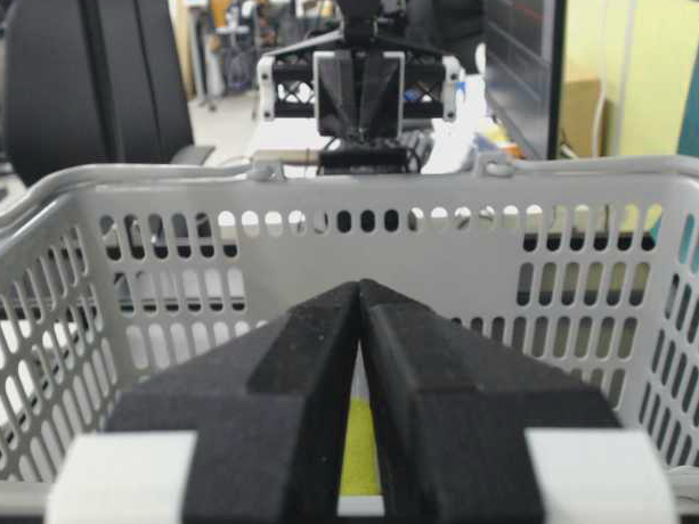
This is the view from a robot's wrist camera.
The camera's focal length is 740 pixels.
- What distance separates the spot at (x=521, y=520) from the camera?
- 7.7 centimeters.
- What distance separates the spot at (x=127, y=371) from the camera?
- 55.5 centimeters.
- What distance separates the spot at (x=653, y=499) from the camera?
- 7.9 centimeters.
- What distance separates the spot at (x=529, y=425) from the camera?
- 8.1 centimeters.
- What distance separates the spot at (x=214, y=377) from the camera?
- 9.5 centimeters.
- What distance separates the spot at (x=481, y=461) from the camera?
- 7.9 centimeters.
